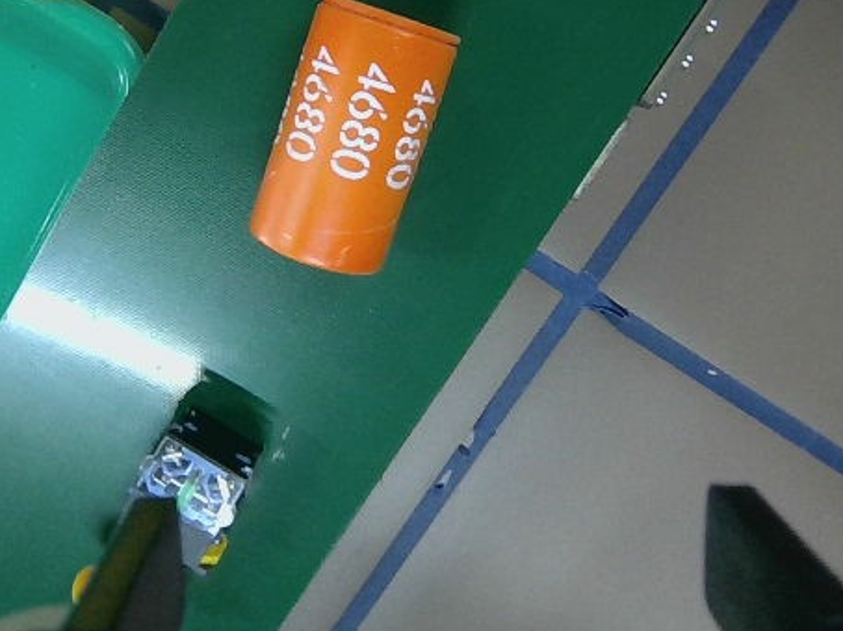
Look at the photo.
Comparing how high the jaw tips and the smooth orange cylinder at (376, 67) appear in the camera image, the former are lower.
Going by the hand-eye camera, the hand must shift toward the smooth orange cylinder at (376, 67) up.
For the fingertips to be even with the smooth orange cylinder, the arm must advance 10.5cm.
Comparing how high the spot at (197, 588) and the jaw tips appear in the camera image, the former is lower.
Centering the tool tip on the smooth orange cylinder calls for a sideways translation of 1.1cm to the left.
